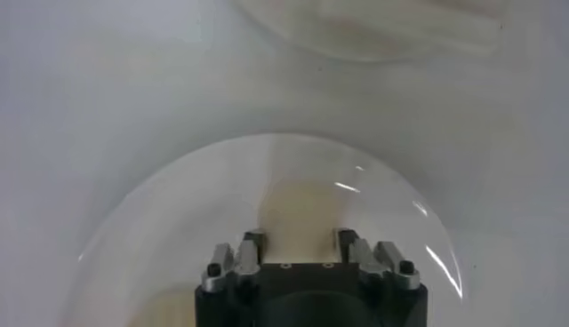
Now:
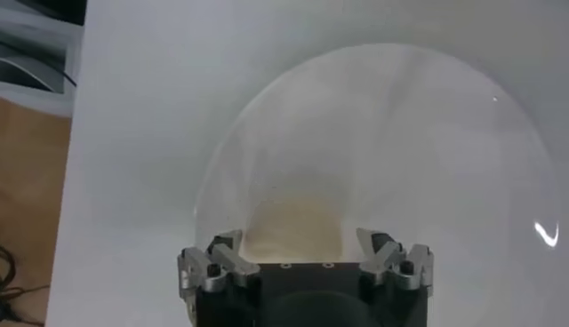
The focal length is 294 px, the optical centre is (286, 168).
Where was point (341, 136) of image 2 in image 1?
[227, 225]
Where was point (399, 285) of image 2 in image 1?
on the gripper
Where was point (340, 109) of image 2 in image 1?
[223, 198]
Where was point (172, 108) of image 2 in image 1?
[38, 204]
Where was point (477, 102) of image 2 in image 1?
[370, 186]
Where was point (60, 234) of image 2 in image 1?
out of view
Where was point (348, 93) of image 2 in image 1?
[230, 182]
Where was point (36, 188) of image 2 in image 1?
out of view
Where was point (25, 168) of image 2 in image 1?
out of view
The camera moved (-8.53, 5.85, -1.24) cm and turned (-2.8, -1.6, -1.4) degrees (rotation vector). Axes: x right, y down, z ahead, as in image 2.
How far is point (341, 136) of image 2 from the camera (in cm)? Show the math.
In image 1: (227, 225)
Lens distortion: small
Corrected for the turn = (227, 225) rotated by (2.8, 1.6, 1.4) degrees = (235, 209)
Disparity in x = 235 - 341 = -106 px
Pixels from centre = 235 - 286 = -51 px
Depth = (focal length * move right - pixels from centre * move ahead) / disparity = (294 * (-8.53) - (-51) * (-1.24)) / (-106) = (-2507.82 - 63.24) / (-106) = -2571.06 / (-106) = 24.3 cm
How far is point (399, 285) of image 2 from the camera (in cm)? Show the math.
In image 1: it moves with the camera, so can't triangulate
Depth ~ 14.6 cm
